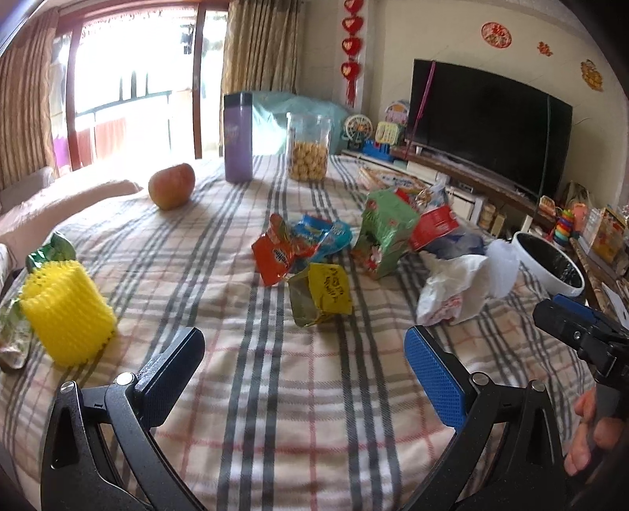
> How far is the spot at 262,87 from me, looking through this camera?
~83.9 inches
> Is an apple visible? Write 1 for yes and 0 for no.
1
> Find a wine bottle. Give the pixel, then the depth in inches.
Not in view
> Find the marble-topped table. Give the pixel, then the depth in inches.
Not found
> Find a crumpled white bag and give the pixel.
455,291
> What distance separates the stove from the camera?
Stove not found
